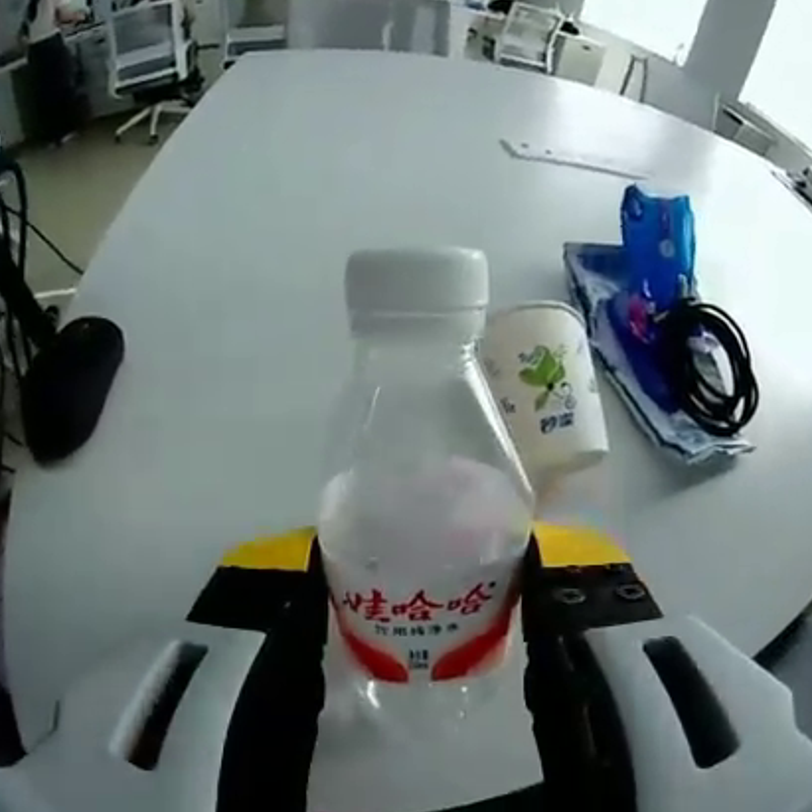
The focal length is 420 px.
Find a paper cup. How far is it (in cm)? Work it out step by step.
Location: (548, 388)
Edges: (516, 304), (582, 468)
Size in the image = sqrt((582 - 516)**2 + (468 - 304)**2) = 177 px
True size ~ 8.8 cm
Distance = focal length * true size / size in the image = 420 * 8.8 / 177 = 20.9 cm
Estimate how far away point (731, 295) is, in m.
0.380
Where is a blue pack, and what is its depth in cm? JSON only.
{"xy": [656, 230], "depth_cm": 29.4}
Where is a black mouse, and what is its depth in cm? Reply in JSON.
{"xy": [72, 384], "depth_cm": 18.0}
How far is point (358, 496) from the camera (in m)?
0.086
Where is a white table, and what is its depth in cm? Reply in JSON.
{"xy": [354, 174], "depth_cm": 38.9}
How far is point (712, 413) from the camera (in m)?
0.244
